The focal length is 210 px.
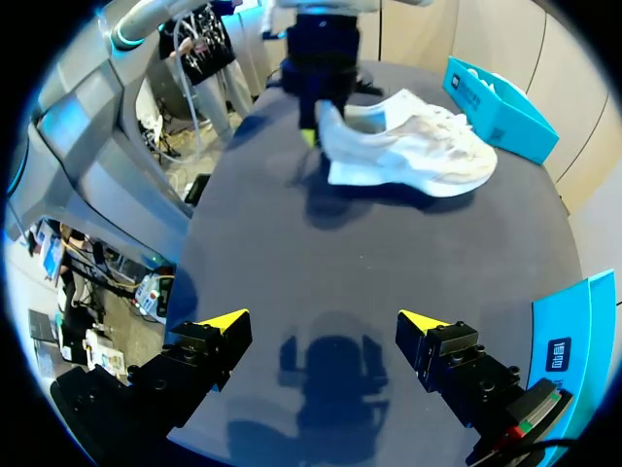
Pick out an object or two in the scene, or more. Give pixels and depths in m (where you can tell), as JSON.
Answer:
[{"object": "white shoe", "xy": [418, 146], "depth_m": 0.237}, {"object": "teal shoebox", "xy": [500, 108]}]

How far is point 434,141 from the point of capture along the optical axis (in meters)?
0.233

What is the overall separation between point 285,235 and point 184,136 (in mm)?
2622

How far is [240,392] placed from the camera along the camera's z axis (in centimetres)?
20.8

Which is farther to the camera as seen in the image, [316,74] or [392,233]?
[392,233]

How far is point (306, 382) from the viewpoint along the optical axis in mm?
214

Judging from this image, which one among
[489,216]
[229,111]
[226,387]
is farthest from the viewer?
[229,111]

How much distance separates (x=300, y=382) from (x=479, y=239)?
34.7cm

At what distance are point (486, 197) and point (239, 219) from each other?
0.464 metres

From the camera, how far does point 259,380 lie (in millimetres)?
216

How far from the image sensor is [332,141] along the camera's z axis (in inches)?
9.64

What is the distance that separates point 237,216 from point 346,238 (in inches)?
7.32

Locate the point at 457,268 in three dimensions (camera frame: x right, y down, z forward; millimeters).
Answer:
(198, 43, 257)

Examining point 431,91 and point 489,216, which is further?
point 431,91

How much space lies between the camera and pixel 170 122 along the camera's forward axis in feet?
6.251

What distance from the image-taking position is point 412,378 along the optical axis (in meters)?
0.202

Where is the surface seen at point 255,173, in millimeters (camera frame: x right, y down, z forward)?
(-132, -126, 362)

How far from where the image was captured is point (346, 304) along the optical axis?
25.4cm
